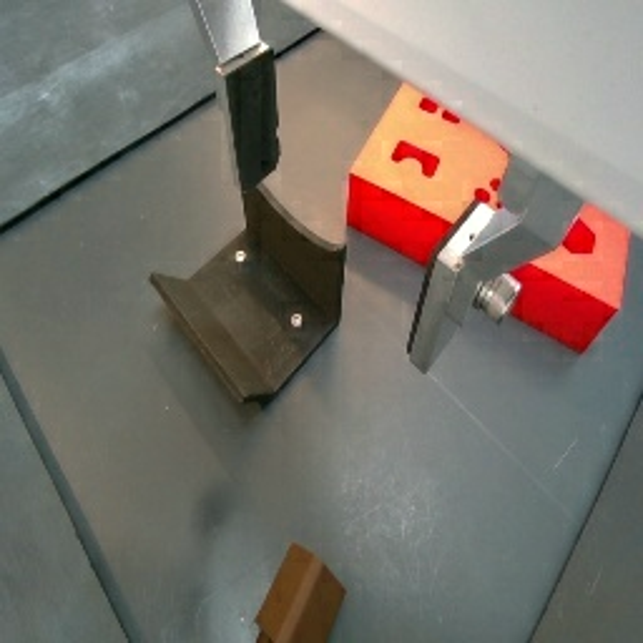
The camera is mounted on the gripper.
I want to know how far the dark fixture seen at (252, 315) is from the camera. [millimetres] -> Approximately 339 millimetres.
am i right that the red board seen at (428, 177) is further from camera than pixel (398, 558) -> Yes
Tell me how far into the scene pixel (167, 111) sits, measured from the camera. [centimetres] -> Its depth is about 45.5 centimetres.
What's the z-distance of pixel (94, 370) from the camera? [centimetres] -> I'd say 32.3 centimetres.
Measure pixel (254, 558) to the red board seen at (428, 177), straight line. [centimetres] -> 27.6 centimetres
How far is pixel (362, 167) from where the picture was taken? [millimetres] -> Roughly 359 millimetres.
